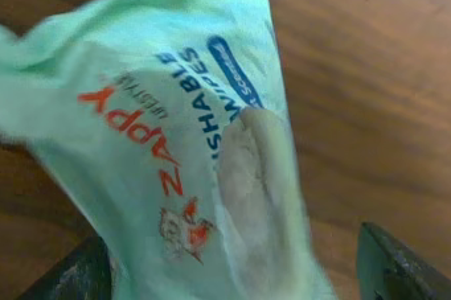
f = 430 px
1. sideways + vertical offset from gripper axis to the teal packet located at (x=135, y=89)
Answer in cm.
Go 1.7cm to the left and 3.9cm up.
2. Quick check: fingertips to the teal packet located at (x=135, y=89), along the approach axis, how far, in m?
0.011m along the approach axis.
